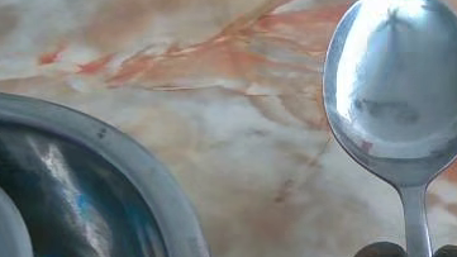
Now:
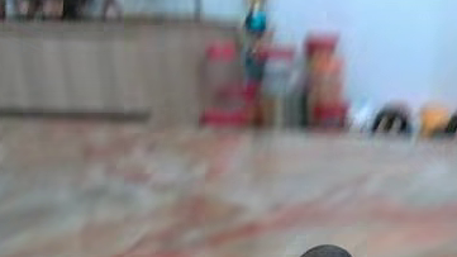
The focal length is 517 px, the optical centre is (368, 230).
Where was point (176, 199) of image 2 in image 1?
out of view
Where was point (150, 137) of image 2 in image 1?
out of view
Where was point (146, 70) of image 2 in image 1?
out of view
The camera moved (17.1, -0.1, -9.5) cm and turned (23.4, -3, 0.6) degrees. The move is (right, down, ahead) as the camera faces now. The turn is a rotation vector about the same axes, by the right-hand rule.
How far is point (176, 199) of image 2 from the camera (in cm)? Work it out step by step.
Same point in image 1: out of view, so can't triangulate
Estimated depth ≈ 50.1 cm
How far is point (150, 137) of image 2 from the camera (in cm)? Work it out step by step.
Same point in image 1: out of view, so can't triangulate
Estimated depth ≈ 79.4 cm
